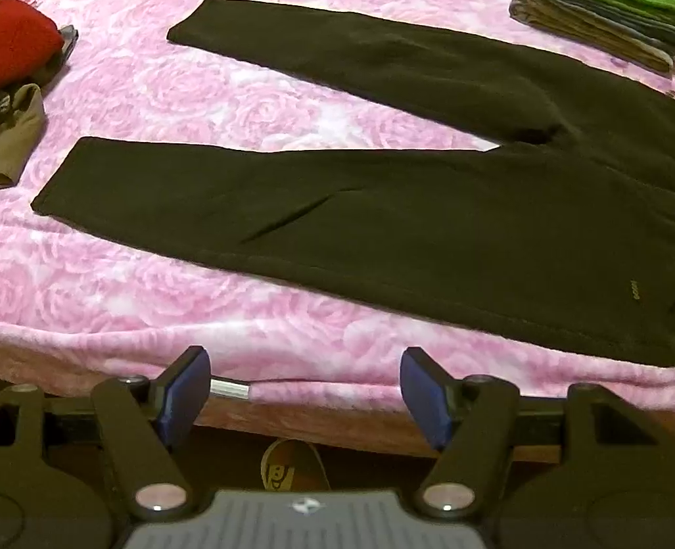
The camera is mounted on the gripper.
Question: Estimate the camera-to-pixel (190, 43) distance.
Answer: 27.2 inches

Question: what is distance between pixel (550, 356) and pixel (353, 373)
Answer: 7.2 inches

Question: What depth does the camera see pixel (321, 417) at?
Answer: 17.8 inches

